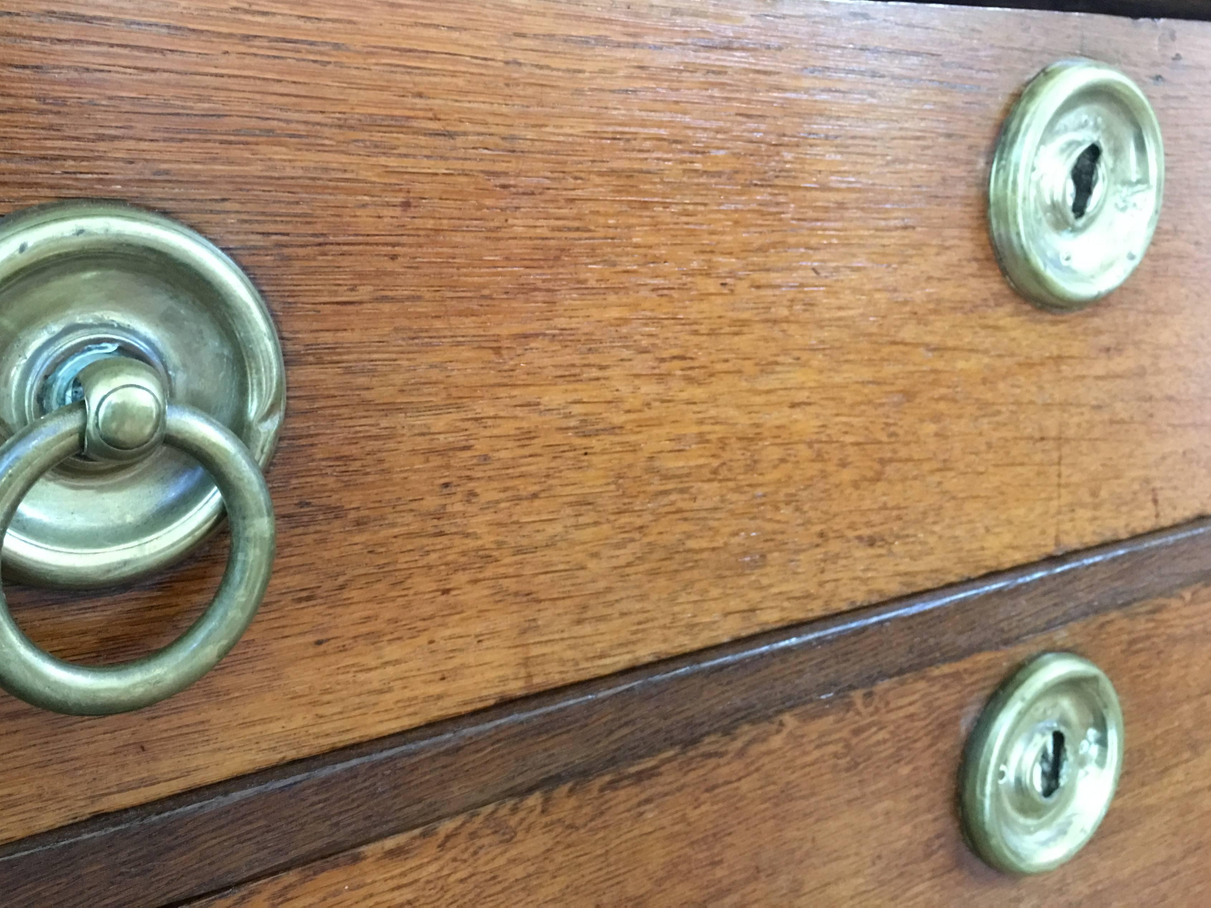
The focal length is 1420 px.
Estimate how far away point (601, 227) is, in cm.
20.6
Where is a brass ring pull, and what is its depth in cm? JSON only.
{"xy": [106, 435], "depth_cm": 15.8}
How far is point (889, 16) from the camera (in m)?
0.23
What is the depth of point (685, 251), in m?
0.21
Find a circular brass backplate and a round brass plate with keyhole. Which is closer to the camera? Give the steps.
Circular brass backplate: pixel (34, 361), depth ≈ 17.5 cm
Round brass plate with keyhole: pixel (1076, 183), depth ≈ 24.8 cm
Depths: 17.5 < 24.8
Closer: circular brass backplate
